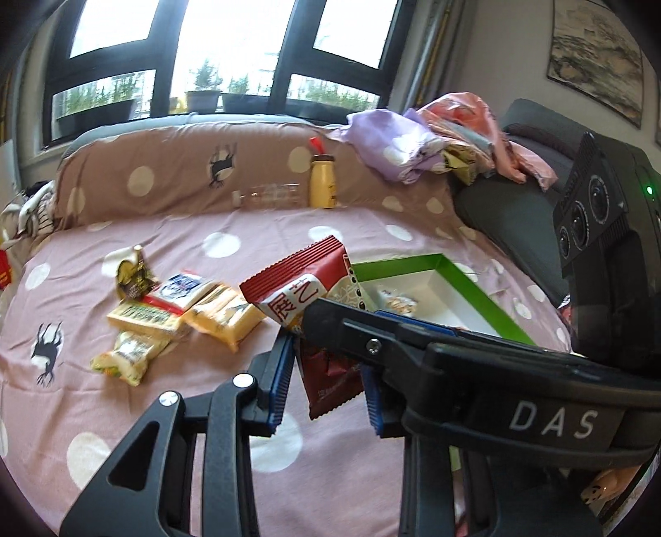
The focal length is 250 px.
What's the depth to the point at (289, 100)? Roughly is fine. 1107 mm
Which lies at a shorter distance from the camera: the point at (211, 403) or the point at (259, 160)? the point at (211, 403)
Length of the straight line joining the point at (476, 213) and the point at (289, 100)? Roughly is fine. 1066 mm
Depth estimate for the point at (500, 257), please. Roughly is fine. 700 mm
